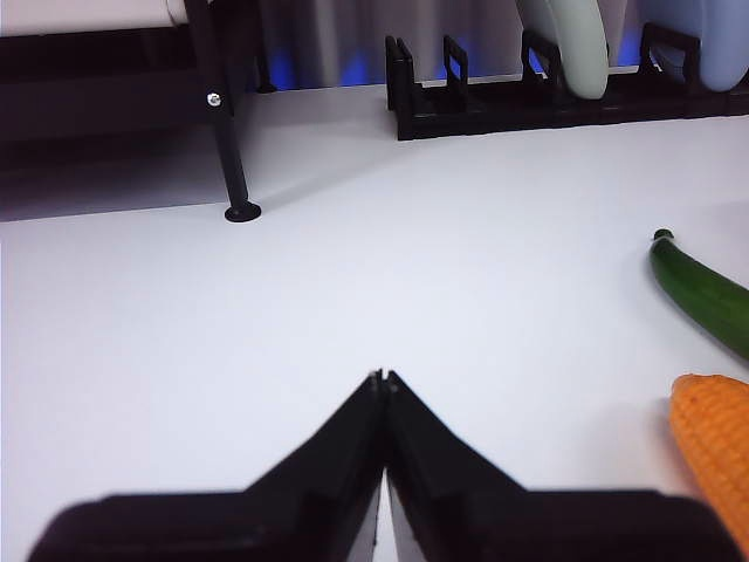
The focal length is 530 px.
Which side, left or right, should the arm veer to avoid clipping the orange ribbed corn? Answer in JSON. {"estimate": "left"}
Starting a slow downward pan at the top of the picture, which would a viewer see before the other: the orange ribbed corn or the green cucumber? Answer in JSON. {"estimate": "the green cucumber"}
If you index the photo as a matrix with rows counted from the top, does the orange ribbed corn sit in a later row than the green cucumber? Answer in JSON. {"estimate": "yes"}
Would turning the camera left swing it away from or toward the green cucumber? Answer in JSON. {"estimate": "away from"}
